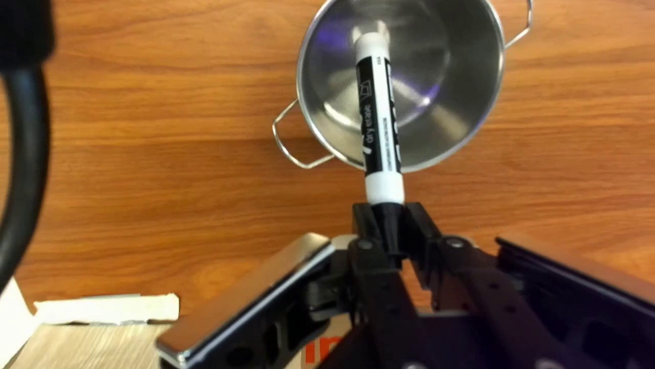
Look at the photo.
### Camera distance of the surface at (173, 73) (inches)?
The depth is 9.2 inches.

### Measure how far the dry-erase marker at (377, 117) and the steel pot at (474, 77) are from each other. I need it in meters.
It comes to 0.058 meters.

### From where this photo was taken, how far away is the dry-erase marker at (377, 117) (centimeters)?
17.4 centimeters.

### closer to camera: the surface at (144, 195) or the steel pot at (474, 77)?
It looks like the steel pot at (474, 77) is nearer.

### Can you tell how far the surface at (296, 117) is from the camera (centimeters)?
It's roughly 24.7 centimeters from the lens.

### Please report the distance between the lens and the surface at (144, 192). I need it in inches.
The camera is 10.5 inches from the surface at (144, 192).

